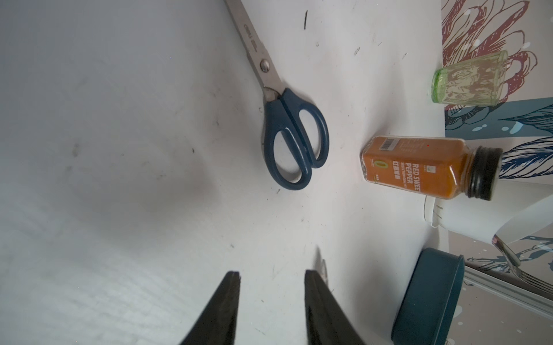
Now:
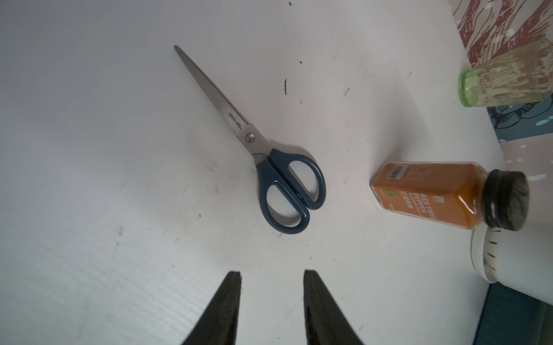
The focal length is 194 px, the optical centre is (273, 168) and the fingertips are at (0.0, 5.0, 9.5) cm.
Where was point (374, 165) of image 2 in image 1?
[366, 136]
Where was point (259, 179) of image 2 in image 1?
[266, 121]
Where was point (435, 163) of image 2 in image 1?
[425, 138]
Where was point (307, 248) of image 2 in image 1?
[301, 209]
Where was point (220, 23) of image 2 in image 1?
out of view
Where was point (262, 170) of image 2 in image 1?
[272, 110]
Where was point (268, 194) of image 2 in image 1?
[275, 140]
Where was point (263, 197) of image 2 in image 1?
[270, 143]
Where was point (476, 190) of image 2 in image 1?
[464, 163]
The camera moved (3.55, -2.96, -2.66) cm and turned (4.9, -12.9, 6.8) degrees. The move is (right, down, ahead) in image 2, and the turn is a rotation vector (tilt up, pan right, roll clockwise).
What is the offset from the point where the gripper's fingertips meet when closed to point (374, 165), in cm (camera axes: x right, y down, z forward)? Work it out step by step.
Match in image 1: (366, 136)
Lens distortion: small
With the camera's turn undone = (366, 136) rotated by (-4.9, 12.9, -6.8) degrees = (421, 134)
Shift in x = 421 - 374 = 47 px
Pixels from centre = 421 - 273 = 148 px
Depth = (focal length * move right - pixels from centre * move ahead) / shift = (194 * 3.55 - 148 * (-2.66)) / 47 = (688.7 - (-393.68)) / 47 = 1082.38 / 47 = 23.0 cm
Right of the camera = (x - centre x) * depth / focal length = (374 - 273) * 23.0 / 194 = 12.0 cm
Down from the camera = (y - centre y) * depth / focal length = (165 - 168) * 23.0 / 194 = -0.4 cm
From the fingertips = (right, down, depth) - fingertips = (12.0, -0.4, 23.0) - (0.0, 5.0, 9.5) = (12.0, -5.4, 13.5) cm
Between the fingers? no
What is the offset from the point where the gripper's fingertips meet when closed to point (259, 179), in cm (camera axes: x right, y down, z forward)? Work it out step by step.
Match in image 1: (266, 121)
Lens distortion: small
With the camera's turn undone = (266, 121) rotated by (-4.9, 12.9, -6.8) degrees = (305, 136)
Shift in x = 305 - 259 = 46 px
Pixels from centre = 305 - 273 = 32 px
Depth = (focal length * move right - pixels from centre * move ahead) / shift = (194 * 3.55 - 32 * (-2.66)) / 46 = (688.7 - (-85.12)) / 46 = 773.82 / 46 = 16.8 cm
Right of the camera ≈ -1.2 cm
Down from the camera ≈ 0.8 cm
From the fingertips = (right, down, depth) - fingertips = (-1.2, 0.8, 16.8) - (0.0, 5.0, 9.5) = (-1.2, -4.2, 7.3) cm
Between the fingers? no
